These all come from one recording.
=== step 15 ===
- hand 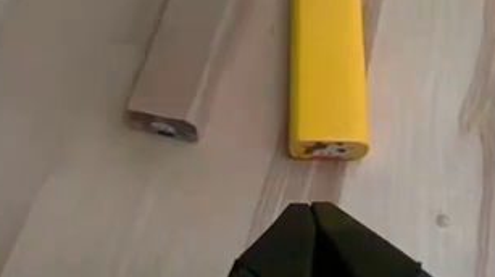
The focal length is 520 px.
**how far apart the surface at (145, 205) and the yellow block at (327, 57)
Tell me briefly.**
My estimate is 7.6 cm.

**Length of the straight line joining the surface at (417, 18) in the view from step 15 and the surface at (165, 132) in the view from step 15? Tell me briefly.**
About 10.2 cm, straight-line.

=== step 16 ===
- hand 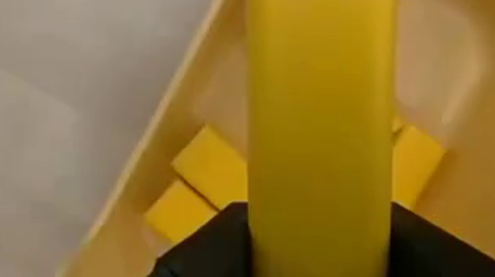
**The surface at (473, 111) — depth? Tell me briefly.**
Maybe 23.7 cm.

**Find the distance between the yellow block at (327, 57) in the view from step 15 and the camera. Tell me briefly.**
The depth is 17.0 cm.

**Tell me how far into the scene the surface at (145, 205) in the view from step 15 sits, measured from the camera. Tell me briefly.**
It's roughly 16.7 cm from the lens.

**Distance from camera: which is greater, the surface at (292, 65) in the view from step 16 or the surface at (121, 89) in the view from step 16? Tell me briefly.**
It's the surface at (121, 89) in the view from step 16.

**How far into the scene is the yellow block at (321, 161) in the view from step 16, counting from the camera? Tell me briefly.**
Estimated at 8.4 cm.

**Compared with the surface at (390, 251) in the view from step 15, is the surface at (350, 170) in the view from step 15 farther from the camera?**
yep

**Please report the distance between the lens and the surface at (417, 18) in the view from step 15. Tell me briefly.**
Around 19.2 cm.

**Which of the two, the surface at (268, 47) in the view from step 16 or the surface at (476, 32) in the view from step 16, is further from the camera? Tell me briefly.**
The surface at (476, 32) in the view from step 16.

